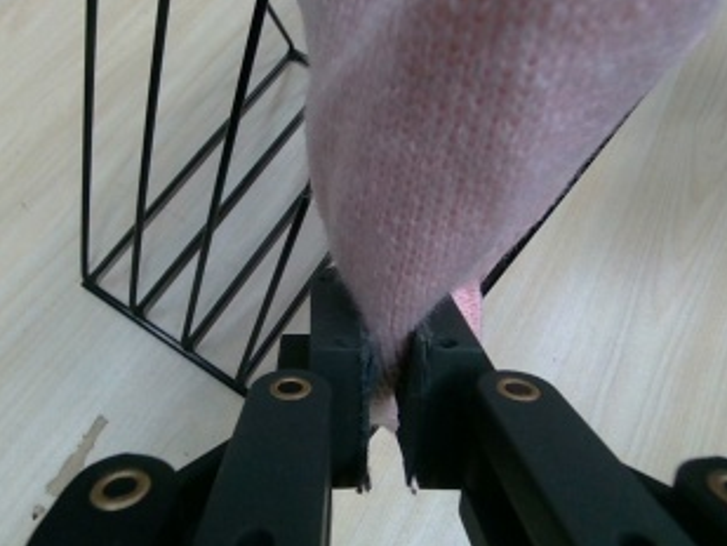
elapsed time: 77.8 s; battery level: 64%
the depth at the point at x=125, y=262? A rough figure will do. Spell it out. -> Two hundred sixty-four millimetres.
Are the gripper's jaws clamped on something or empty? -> The jaws are clamped on something.
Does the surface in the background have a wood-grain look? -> Yes, it does.
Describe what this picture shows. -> A black two-jawed gripper pinches a piece of pink knitted fabric above a pale wood-grain surface, with a black wire frame behind it.
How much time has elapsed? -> The elapsed time is 77.8 s.
